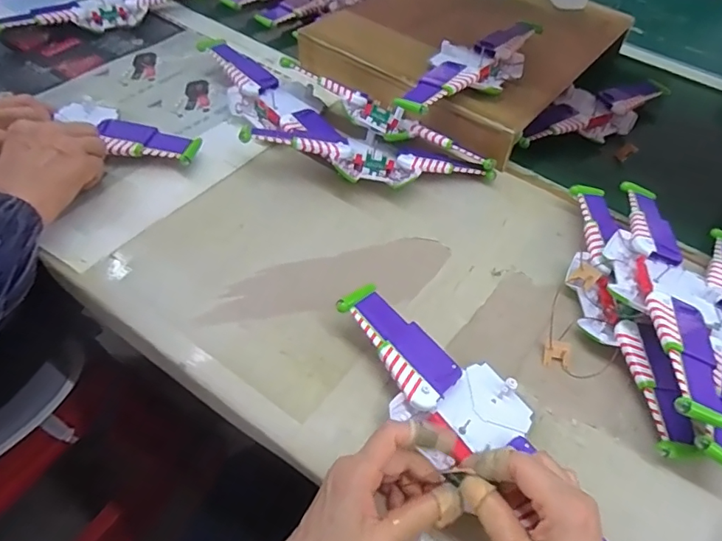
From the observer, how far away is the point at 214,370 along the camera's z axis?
1.469ft

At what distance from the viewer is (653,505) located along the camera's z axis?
37.7cm

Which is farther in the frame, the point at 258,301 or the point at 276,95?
the point at 276,95

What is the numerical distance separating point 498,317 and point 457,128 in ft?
0.812

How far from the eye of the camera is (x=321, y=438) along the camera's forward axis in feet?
1.350

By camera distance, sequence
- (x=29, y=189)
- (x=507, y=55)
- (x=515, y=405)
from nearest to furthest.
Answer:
(x=515, y=405)
(x=29, y=189)
(x=507, y=55)

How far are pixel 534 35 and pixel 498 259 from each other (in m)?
0.359

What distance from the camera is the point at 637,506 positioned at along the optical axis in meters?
0.378

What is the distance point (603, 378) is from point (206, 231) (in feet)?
1.371

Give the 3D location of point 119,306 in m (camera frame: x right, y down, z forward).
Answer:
(-0.225, 0.032, 0.499)

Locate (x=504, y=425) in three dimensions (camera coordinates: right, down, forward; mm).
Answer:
(117, 126, 403)

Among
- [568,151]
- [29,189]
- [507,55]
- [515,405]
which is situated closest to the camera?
[515,405]

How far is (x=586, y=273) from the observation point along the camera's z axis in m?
0.476

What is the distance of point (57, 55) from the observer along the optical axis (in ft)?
2.426

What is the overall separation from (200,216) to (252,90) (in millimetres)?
199

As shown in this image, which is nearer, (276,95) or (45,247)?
(45,247)

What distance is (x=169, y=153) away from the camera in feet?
1.921

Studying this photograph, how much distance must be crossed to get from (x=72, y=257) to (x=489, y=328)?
408 mm

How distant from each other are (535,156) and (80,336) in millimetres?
676

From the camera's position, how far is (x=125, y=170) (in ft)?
1.924

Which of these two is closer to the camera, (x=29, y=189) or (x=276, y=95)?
(x=29, y=189)

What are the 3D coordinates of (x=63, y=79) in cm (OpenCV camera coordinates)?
(-39.7, -25.8, 70.7)

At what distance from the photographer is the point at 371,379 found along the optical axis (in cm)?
44.1
